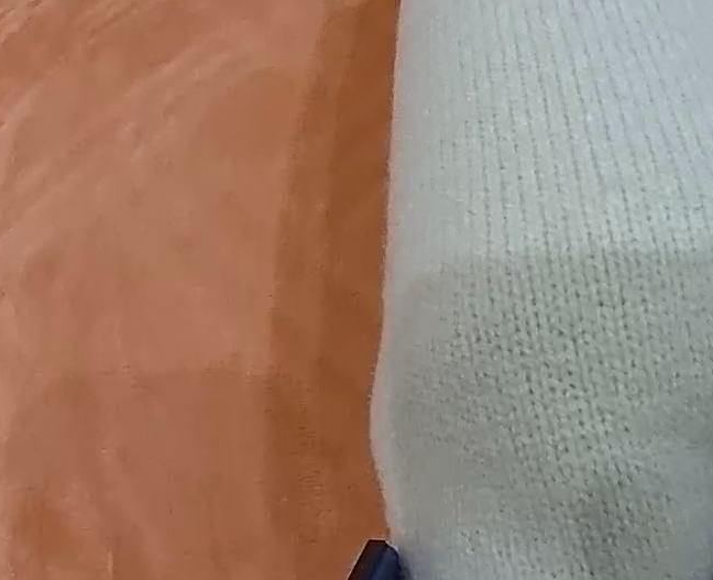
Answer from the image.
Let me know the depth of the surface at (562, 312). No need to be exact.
10 cm.
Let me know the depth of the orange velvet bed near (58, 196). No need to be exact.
24 cm.
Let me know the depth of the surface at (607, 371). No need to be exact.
10 cm.
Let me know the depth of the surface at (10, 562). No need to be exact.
17 cm.
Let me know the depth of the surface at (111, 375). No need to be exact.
19 cm.
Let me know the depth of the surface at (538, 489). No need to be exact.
10 cm.
